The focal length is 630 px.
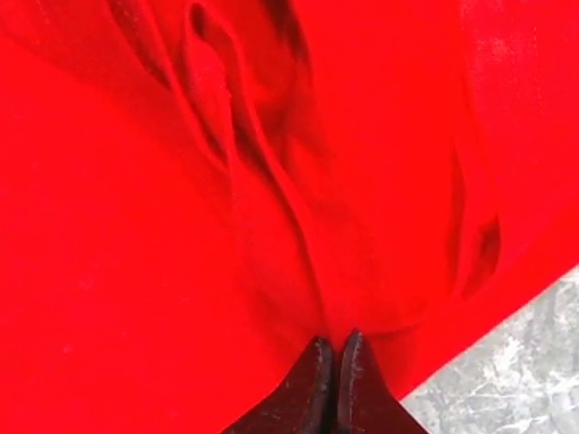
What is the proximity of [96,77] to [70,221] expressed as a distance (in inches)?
1.51

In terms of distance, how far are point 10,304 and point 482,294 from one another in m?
0.13

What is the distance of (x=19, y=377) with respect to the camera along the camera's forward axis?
0.598 feet

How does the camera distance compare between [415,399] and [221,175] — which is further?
[415,399]

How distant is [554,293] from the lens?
7.53 inches

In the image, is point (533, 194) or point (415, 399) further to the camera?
point (415, 399)

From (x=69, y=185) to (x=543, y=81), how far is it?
0.13 meters

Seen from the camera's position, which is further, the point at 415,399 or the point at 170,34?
the point at 415,399

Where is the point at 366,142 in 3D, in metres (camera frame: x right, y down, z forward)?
(0.020, -0.019, 0.165)

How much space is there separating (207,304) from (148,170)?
0.04 metres

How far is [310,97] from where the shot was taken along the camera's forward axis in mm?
163

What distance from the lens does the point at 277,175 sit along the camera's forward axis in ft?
0.54

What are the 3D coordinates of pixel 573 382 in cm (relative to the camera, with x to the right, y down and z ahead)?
(9.5, 5.5, 19.7)

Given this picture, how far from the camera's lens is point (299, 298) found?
0.17 m

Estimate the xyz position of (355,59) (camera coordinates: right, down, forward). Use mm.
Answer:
(17, -40, 164)

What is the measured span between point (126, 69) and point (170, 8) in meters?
0.02

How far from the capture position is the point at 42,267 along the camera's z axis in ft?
0.58

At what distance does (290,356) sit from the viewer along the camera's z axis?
178 mm

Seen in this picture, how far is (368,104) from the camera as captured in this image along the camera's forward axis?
0.17 m

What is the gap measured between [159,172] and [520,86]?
0.10 meters

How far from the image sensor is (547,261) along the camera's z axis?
175mm
